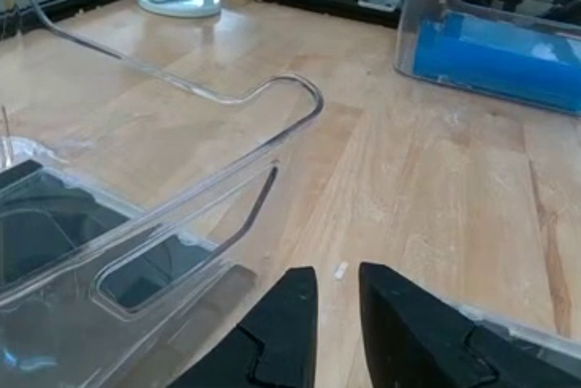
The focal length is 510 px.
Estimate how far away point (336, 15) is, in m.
0.74
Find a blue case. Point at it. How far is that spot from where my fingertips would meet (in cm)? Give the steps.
Where the fingertips would meet: at (333, 277), depth ≈ 11.0 cm
Blue case: at (523, 64), depth ≈ 51.6 cm
Forward = object depth - fingertip depth = 51.6 - 11.0 = 40.6 cm
Right of the fingertips ≈ 23.0 cm
Down from the fingertips ≈ -14.4 cm
Straight-line distance = √(forward² + right² + down²) = √(40.6² + 23.0² + (-14.4)²) = 48.8 cm
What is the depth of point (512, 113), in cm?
51.4
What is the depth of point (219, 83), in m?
0.48
